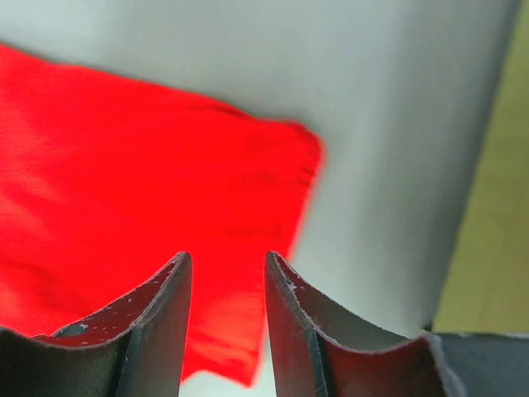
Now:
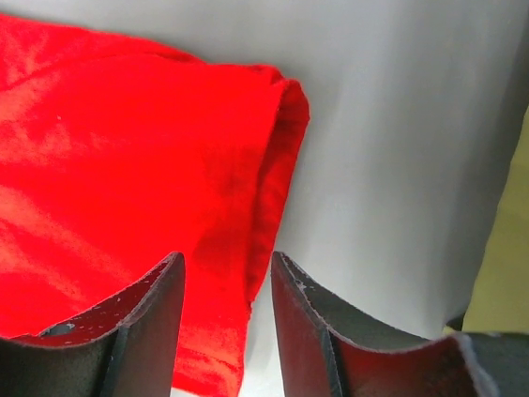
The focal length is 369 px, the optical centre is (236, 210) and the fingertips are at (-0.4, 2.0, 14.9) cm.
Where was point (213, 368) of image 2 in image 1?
[235, 354]
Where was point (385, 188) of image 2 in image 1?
[379, 217]
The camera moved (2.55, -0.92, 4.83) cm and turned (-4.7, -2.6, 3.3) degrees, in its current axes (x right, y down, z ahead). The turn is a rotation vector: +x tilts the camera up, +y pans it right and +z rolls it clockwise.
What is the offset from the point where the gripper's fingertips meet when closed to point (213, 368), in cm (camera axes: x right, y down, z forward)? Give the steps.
In image 1: (235, 354)
Lens distortion: small
With the camera's turn undone = (235, 354) rotated by (4.7, 2.6, -3.3) degrees = (259, 320)
Parallax in y = 320 − 368 = -48 px
Pixels from centre = 320 − 210 = 110 px
Depth = (focal length × move down − pixels from centre × move ahead) / parallax = (369 × (-0.92) − 110 × 4.83) / (-48) = (-339.48 − 531.3) / (-48) = -870.78 / (-48) = 18.1 cm
Right of the camera = (x − centre x) × depth / focal length = (213 − 236) × 18.1 / 369 = -1.1 cm
Down from the camera = (y − centre y) × depth / focal length = (368 − 210) × 18.1 / 369 = 7.8 cm
Offset = (right, down, depth) − fingertips = (-1.1, 7.8, 18.1) − (-0.4, 2.0, 14.9) = (-0.7, 5.8, 3.2) cm
Between the fingers? no
